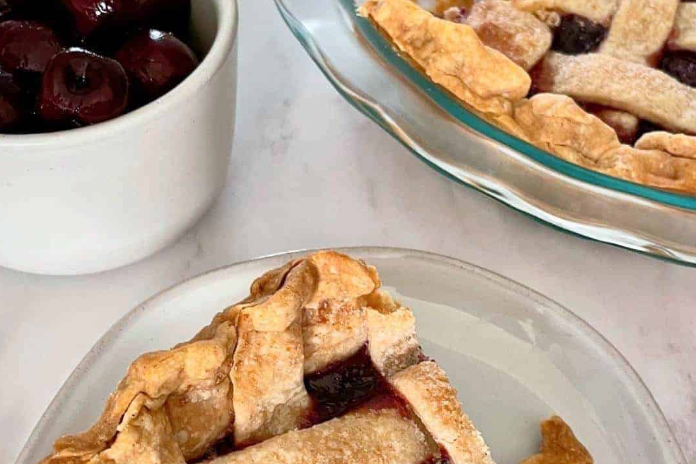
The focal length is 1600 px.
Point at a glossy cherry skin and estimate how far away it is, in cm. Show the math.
Location: (82, 88)
Endpoints: (40, 91), (127, 84)
Apparent span = sqrt((127 - 40)^2 + (91 - 84)^2) = 87 px
Real span ≈ 2.0 cm
Depth = focal length * real span / apparent span = 1600 * 2.0 / 87 = 36.8 cm
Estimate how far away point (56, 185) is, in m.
0.363
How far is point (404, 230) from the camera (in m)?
0.438
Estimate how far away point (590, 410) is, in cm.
37.8
